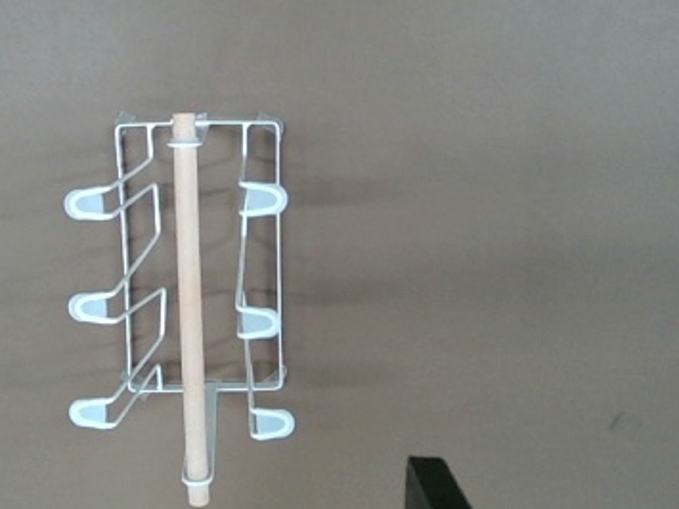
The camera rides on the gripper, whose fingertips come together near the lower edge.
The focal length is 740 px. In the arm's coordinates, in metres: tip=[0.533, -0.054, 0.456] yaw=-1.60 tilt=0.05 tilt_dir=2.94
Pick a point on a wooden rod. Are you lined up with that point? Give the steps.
Wooden rod: pixel (182, 121)
Spot straight below the gripper: (226, 219)
Gap right in the image ~ -0.019 m
Gap up in the image ~ 0.081 m
Image right, in the arm's axes = (cos(yaw), sin(yaw)) = (cos(-1.60), sin(-1.60)) = (-0.029, -1.000)
Image up, in the arm's axes = (-sin(yaw), cos(yaw)) = (1.000, -0.029)
Move = gap right * image right + gap up * image up = -0.019 * (-0.029, -1.000) + 0.081 * (1.000, -0.029) = (0.082, 0.017) m
Goal = tip + move = (0.533, -0.054) + (0.082, 0.017) = (0.615, -0.037) m
Length of the move = sqrt(0.082**2 + 0.017**2) = 0.084 m
Lined up (within 0.02 m)? 0.084 >= 0.02, so no
